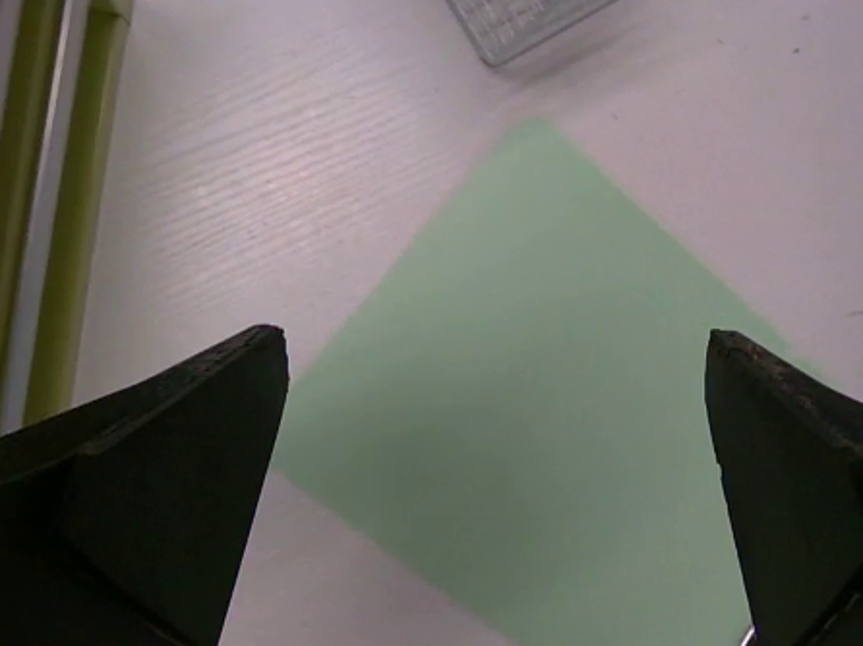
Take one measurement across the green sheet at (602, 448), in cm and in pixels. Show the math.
Physical size ≈ 21.9 cm
Endpoints: (471, 609), (730, 291)
Apparent size = √((730 - 471)² + (609 - 291)²) = 410 px
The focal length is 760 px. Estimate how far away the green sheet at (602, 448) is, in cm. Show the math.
Depth = focal length · physical size / apparent size = 760 · 21.9 / 410 = 40.6 cm
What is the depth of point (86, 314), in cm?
33.8
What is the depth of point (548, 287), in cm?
40.0
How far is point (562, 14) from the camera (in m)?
0.41
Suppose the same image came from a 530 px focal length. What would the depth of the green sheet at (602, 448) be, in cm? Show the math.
Depth = focal length · physical size / apparent size = 530 · 21.9 / 410 = 28.3 cm
